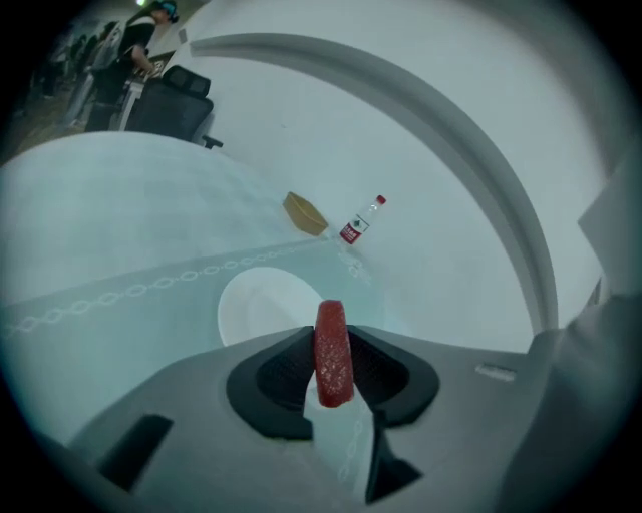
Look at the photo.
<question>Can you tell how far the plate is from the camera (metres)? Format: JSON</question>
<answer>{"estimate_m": 0.177}</answer>
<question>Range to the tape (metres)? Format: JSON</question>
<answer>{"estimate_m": null}</answer>
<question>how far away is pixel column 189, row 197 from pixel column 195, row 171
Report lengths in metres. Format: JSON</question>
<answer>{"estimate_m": 0.131}</answer>
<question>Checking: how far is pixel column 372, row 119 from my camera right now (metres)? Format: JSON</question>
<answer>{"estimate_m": 0.560}</answer>
